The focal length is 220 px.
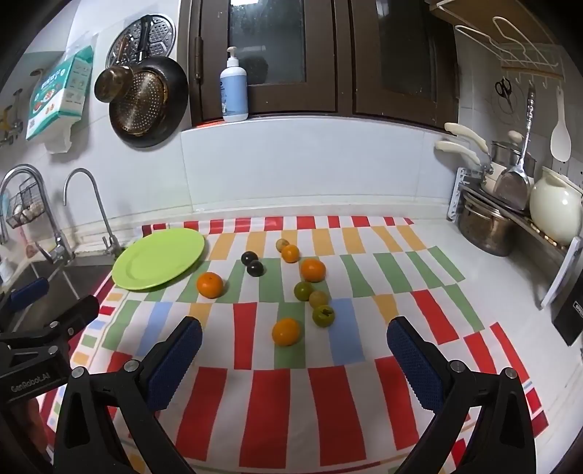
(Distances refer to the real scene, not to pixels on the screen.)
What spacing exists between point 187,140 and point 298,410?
1.742 ft

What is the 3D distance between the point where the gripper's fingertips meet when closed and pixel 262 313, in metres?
0.185

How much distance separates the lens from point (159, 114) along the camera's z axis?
0.341 meters

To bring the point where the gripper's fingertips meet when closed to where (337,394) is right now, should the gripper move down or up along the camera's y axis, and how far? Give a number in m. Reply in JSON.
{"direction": "down", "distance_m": 0.114}

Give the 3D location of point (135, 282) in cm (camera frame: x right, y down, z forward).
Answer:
(-29.4, 5.8, 33.4)

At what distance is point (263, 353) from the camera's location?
9.72 inches

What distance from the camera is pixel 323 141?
451 millimetres

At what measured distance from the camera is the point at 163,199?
0.489 meters

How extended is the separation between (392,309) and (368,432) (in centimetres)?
18.1

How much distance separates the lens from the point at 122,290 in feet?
1.084

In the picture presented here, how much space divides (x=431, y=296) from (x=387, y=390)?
184 mm

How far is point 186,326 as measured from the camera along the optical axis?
0.301ft

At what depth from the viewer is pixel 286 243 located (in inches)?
16.53

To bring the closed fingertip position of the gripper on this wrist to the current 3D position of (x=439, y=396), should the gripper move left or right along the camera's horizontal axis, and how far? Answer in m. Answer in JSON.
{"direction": "right", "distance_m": 0.048}

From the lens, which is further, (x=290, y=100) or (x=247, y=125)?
(x=290, y=100)

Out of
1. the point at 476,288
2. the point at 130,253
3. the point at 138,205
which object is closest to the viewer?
the point at 476,288

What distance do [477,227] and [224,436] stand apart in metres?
0.628

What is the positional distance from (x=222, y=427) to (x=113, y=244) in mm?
509

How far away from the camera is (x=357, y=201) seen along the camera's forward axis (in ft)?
1.730

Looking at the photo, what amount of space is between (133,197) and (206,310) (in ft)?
1.351

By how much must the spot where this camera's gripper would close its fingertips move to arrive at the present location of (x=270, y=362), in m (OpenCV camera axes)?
(-0.029, 0.092, 0.106)

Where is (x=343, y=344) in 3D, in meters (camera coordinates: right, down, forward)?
(0.059, 0.114, 0.254)

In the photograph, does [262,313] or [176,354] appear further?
[262,313]

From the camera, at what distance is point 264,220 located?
0.518 m

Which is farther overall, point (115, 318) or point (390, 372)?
point (115, 318)

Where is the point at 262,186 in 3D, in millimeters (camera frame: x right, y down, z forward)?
(-74, -148, 500)

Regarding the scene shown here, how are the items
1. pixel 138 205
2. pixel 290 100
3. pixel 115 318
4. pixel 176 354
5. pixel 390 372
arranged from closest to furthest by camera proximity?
pixel 176 354 → pixel 390 372 → pixel 115 318 → pixel 290 100 → pixel 138 205
